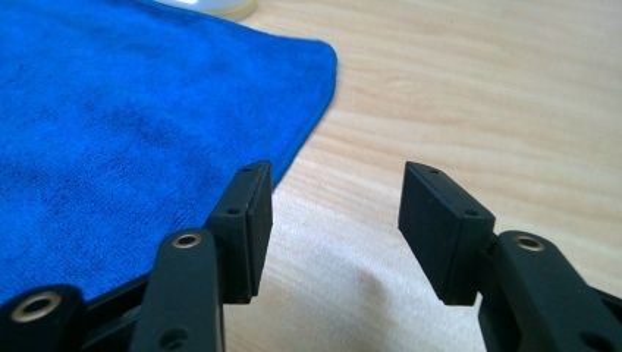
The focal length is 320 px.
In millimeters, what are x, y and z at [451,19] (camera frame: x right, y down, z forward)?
(114, -127, 255)

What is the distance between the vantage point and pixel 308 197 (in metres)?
0.148

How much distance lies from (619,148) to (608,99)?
0.148 ft

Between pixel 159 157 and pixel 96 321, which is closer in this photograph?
pixel 96 321

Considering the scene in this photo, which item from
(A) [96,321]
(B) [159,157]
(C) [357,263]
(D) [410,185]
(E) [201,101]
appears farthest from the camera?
(E) [201,101]

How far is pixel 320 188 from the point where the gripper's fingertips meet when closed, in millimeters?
40

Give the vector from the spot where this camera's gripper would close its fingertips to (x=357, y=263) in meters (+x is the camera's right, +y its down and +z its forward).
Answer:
(0.010, 0.027, 0.018)

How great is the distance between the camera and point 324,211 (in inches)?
5.68

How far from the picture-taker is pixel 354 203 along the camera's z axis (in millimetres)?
147

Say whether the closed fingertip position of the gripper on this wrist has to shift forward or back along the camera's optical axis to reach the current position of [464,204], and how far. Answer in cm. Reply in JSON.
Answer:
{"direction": "back", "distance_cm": 3.4}

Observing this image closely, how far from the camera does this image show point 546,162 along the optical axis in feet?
0.540

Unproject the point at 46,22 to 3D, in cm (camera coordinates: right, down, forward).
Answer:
(-19.4, -11.4, 23.3)

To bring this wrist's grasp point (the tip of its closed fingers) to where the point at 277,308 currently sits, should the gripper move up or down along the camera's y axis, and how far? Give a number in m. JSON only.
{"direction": "down", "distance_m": 0.041}

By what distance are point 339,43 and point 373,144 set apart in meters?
0.099

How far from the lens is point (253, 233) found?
79 mm

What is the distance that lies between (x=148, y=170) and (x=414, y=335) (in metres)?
0.136

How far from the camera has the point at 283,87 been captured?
18.8 cm

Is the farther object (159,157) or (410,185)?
(159,157)

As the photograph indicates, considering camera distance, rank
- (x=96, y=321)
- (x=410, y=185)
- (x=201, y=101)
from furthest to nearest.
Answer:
(x=201, y=101) → (x=410, y=185) → (x=96, y=321)

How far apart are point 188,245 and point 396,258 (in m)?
0.091

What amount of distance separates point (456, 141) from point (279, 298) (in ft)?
0.404

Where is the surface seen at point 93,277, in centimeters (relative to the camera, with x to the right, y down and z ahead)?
(-8.6, 4.0, 12.6)

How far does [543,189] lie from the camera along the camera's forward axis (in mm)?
154

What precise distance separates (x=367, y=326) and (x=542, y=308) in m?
0.074

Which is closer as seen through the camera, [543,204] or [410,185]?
[410,185]

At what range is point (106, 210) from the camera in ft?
0.462

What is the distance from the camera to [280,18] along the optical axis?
249 mm
